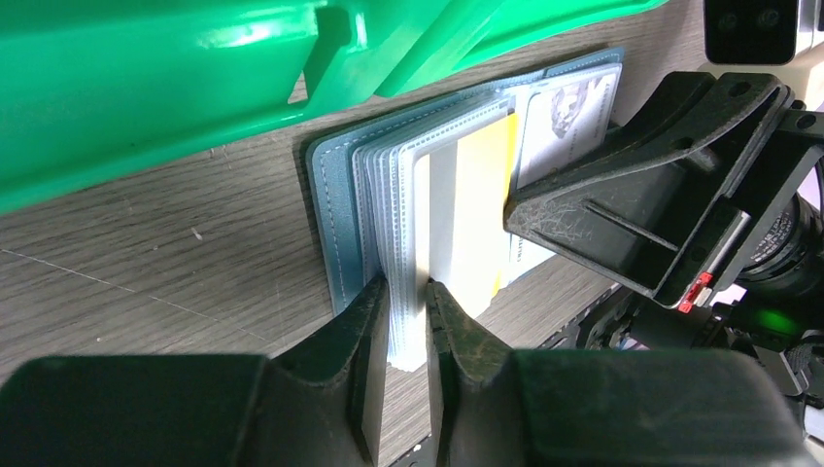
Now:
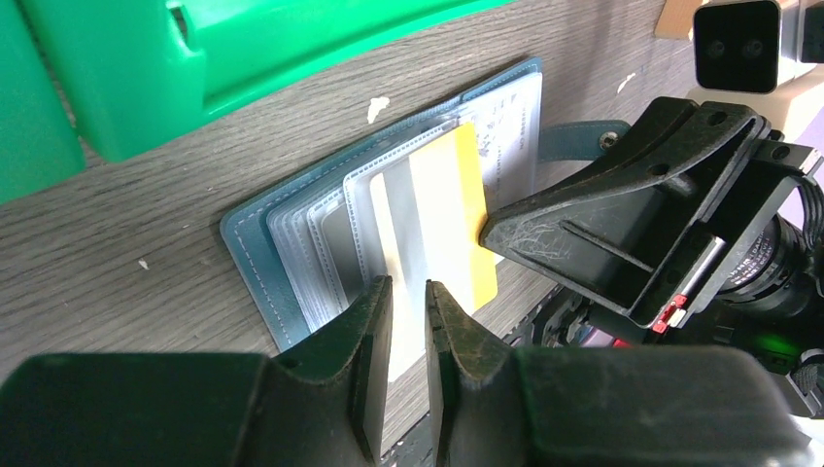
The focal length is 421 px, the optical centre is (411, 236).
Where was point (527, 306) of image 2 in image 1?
[578, 307]
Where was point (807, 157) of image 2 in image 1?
out of view
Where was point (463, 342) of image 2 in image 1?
on the gripper
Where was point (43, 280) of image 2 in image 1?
[257, 199]
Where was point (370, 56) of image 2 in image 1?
hidden
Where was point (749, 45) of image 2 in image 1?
moved
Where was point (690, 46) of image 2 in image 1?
hidden
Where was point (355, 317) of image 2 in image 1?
on the gripper
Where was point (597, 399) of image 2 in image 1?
on the gripper
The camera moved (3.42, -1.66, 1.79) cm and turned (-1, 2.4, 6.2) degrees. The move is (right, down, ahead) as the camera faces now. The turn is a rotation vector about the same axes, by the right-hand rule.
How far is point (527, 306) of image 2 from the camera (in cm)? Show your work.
Match in image 1: (578, 307)
Lens distortion: small
Without the rotation = (578, 307) rotated by (1, -2.4, -6.2) degrees = (564, 281)
Shift in x = 564 − 527 = 37 px
Pixels from centre = 564 − 411 = 153 px
Depth = (focal length × move right − pixels from centre × move ahead) ÷ shift = (421 × 3.42 − 153 × 1.79) ÷ 37 = (1439.82 − 273.87) ÷ 37 = 1165.95 ÷ 37 = 31.5 cm
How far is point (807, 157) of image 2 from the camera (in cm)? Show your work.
Match in image 1: out of view, so can't triangulate
Estimated depth ≈ 16.1 cm
